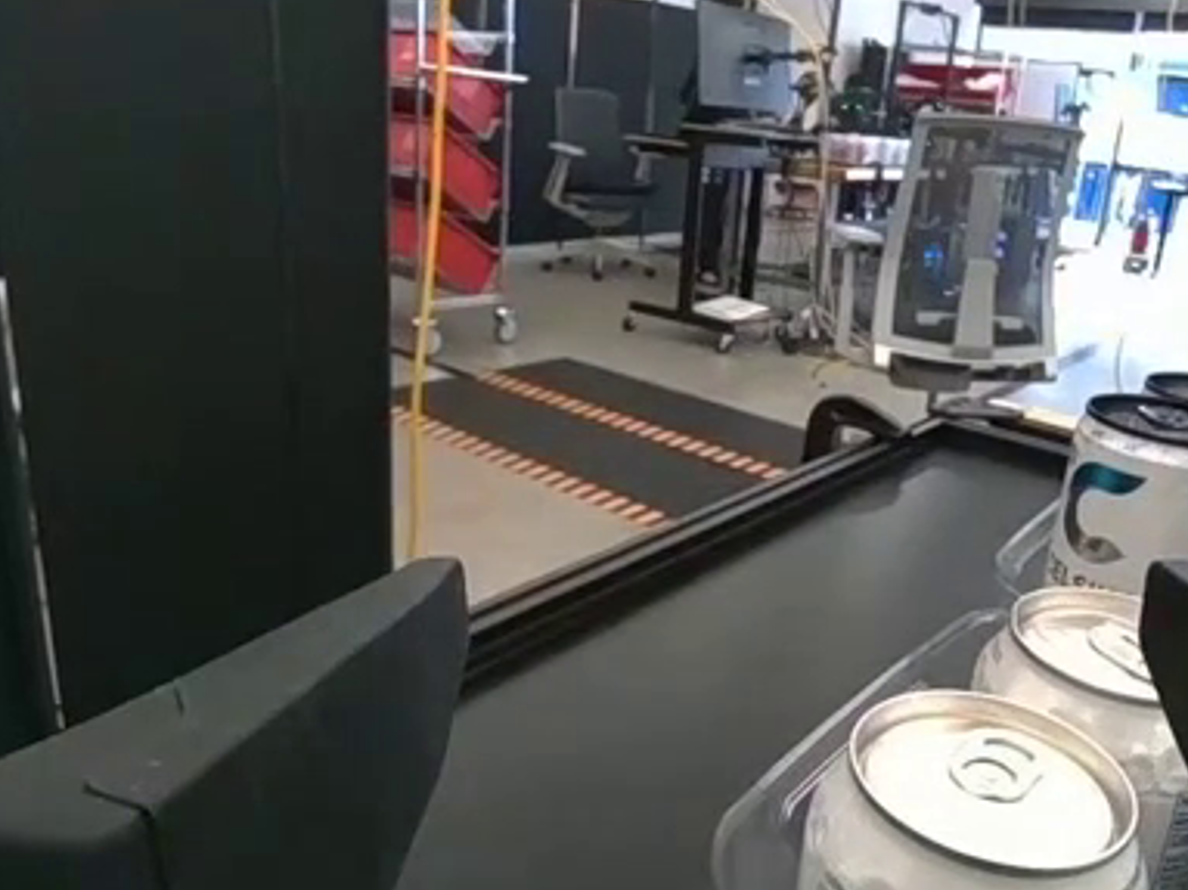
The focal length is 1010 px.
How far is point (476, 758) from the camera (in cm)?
39.3
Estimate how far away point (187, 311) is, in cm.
117.1
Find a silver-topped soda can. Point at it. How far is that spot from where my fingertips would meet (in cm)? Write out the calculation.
Where the fingertips would meet: at (828, 604), depth ~ 11.0 cm
Silver-topped soda can: at (969, 854), depth ~ 16.5 cm
Forward = object depth - fingertip depth = 16.5 - 11.0 = 5.5 cm
Right of the fingertips ~ 2.9 cm
Down from the fingertips ~ 5.1 cm
Distance = sqrt(forward**2 + right**2 + down**2) = sqrt(5.5**2 + 2.9**2 + 5.1**2) = 8.0 cm
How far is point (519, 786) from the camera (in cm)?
37.9
